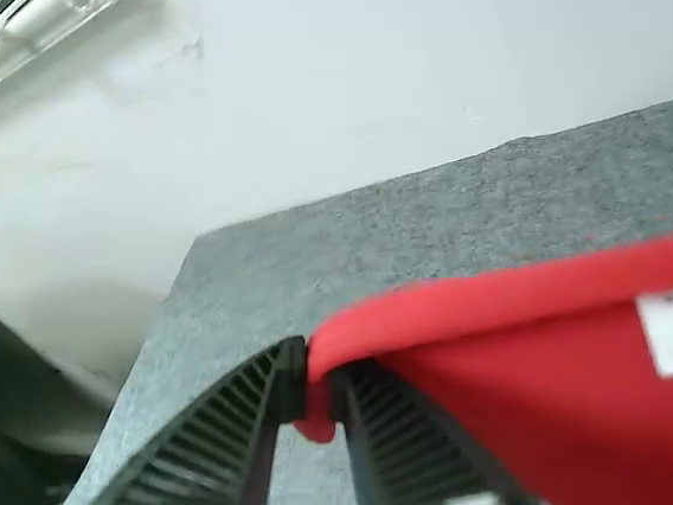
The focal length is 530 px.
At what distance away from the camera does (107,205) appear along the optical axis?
24.26 inches

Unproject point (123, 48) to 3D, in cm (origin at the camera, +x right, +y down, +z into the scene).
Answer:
(-17.7, -17.0, 45.2)

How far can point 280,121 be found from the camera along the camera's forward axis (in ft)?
1.568

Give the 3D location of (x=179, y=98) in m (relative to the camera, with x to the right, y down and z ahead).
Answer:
(-0.140, -0.136, 0.481)

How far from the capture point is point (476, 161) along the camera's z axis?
0.460 metres

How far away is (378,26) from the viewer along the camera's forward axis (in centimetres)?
39.4

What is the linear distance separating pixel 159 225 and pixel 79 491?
289 millimetres

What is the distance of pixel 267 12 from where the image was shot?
1.323ft

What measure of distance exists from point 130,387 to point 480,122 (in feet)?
1.343

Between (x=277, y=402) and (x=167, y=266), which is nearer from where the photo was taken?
(x=277, y=402)

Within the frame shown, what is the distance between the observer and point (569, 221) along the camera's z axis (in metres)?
0.370

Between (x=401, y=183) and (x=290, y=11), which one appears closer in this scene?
(x=290, y=11)

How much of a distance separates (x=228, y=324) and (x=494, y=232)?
260 millimetres

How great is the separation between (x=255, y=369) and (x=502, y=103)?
368 mm

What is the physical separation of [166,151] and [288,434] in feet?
1.001

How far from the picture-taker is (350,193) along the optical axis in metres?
0.530

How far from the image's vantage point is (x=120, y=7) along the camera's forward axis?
0.423 metres

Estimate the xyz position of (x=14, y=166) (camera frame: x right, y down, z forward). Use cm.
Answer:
(-35.4, -9.5, 59.8)

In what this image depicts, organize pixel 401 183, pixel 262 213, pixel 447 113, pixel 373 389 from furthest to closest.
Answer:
pixel 262 213 > pixel 401 183 > pixel 447 113 > pixel 373 389

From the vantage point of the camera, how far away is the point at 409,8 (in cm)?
38.0

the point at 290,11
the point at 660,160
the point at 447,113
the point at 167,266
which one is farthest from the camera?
the point at 167,266

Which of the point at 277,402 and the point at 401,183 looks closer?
the point at 277,402

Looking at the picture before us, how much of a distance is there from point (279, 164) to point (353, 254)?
0.396 feet
